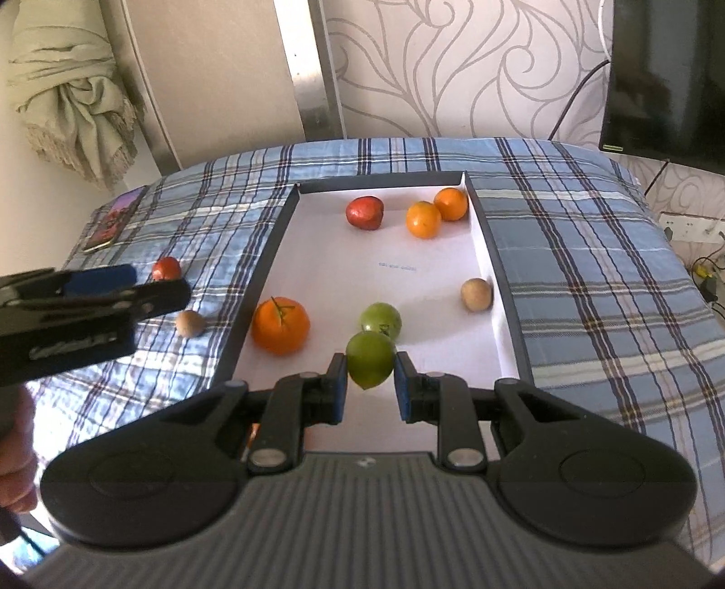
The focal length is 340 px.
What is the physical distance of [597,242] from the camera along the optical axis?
27.2 centimetres

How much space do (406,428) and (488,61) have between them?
546 mm

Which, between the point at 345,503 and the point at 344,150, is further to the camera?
the point at 344,150

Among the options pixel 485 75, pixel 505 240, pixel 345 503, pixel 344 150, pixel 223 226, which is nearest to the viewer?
pixel 345 503

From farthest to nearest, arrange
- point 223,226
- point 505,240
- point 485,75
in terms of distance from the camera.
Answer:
1. point 485,75
2. point 223,226
3. point 505,240

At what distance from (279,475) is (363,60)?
578 millimetres

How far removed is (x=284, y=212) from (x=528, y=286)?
0.223 m

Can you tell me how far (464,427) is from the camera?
0.067 m

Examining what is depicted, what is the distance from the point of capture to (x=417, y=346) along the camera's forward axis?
0.734 ft

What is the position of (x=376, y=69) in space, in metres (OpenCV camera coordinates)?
(0.014, -0.349, 0.481)

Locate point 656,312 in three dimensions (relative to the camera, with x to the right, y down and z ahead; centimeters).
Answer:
(24.5, 2.8, 20.7)

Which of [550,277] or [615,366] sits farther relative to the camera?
[550,277]

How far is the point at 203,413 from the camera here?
71 millimetres

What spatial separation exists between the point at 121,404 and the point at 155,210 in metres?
0.329

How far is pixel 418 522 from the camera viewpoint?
4.0 cm

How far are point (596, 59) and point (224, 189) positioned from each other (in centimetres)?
65.0

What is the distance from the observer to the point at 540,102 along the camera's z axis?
1.558 ft

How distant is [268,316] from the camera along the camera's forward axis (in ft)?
0.697

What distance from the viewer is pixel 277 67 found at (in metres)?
0.442

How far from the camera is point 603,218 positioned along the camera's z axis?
0.295 meters

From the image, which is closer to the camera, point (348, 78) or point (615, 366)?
point (615, 366)

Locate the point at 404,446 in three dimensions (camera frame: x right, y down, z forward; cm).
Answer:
(2.1, 9.6, 17.6)
